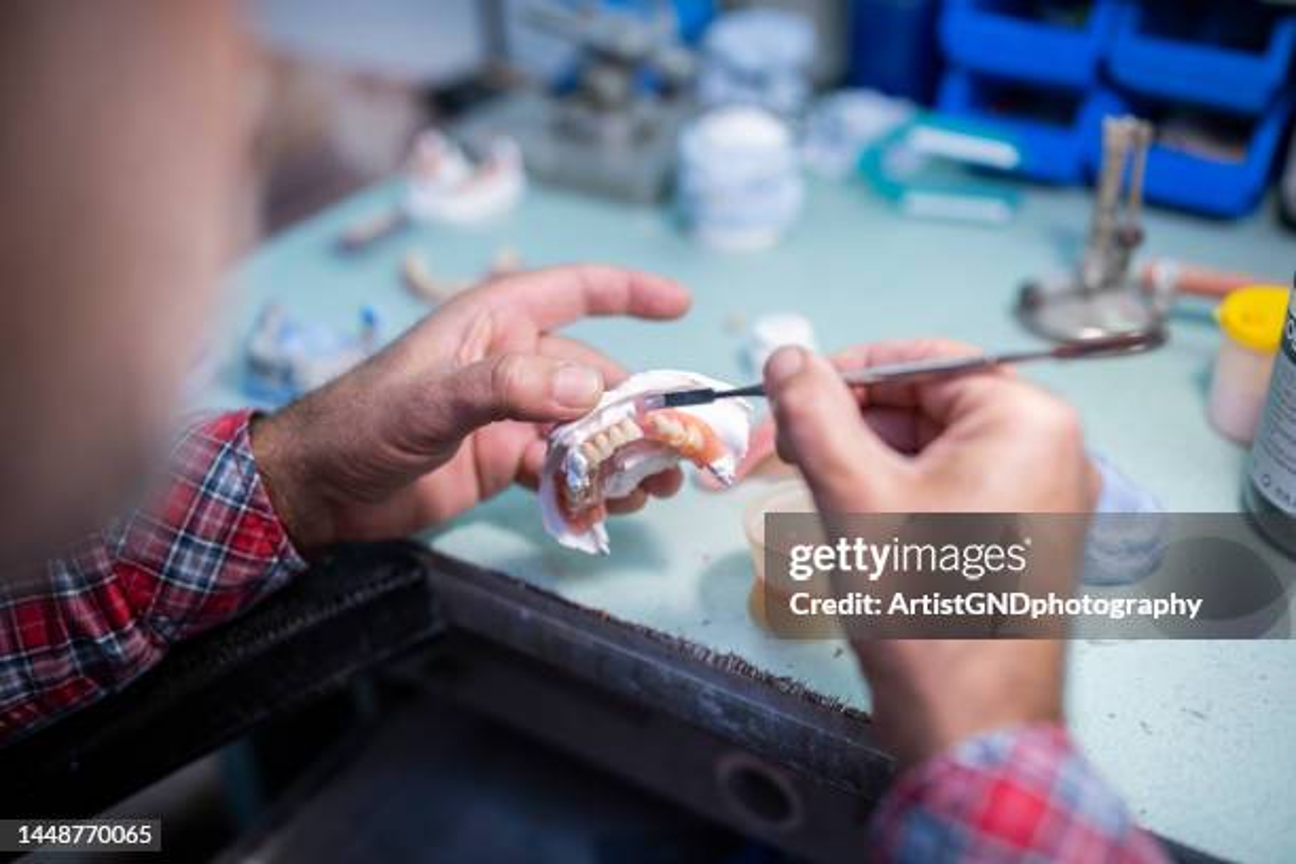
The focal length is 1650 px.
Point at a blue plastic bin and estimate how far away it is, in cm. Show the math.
Pixel: (1197, 168)
Endpoints: (1089, 145), (1271, 172)
Span in pixels = √((1271 − 1089)² + (172 − 145)²) = 184 px
True span ≈ 9.1 cm
Distance from the camera = focal length × true span ÷ span in pixels = 1650 × 9.1 ÷ 184 = 81.6 cm
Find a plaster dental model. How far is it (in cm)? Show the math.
Pixel: (634, 452)
Endpoints: (541, 505), (738, 399)
Span in pixels = √((738 − 541)² + (505 − 399)²) = 224 px
True span ≈ 8.1 cm
Distance from the camera = focal length × true span ÷ span in pixels = 1650 × 8.1 ÷ 224 = 59.7 cm
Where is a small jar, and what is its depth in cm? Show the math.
Pixel: (1246, 358)
Endpoints: (1229, 437), (1258, 286)
Span in pixels = √((1258 − 1229)² + (437 − 286)²) = 154 px
True span ≈ 6.1 cm
Distance from the camera = focal length × true span ÷ span in pixels = 1650 × 6.1 ÷ 154 = 65.4 cm
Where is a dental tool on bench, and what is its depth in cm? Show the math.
Pixel: (943, 367)
Endpoints: (642, 405), (1163, 337)
Span in pixels = √((1163 − 642)² + (405 − 337)²) = 525 px
True span ≈ 17.2 cm
Distance from the camera = focal length × true span ÷ span in pixels = 1650 × 17.2 ÷ 525 = 54.1 cm
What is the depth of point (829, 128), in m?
0.936
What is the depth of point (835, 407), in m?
0.516
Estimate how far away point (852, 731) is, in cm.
56.5
